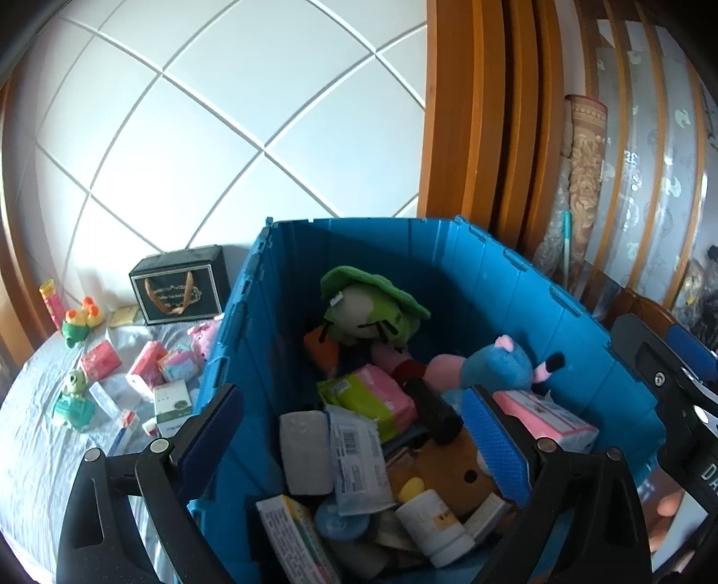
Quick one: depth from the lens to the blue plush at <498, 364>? About 303 mm.
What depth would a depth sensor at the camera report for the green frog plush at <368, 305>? About 428 mm.
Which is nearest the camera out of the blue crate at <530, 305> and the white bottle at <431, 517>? The white bottle.
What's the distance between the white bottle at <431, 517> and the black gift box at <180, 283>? About 719 mm.
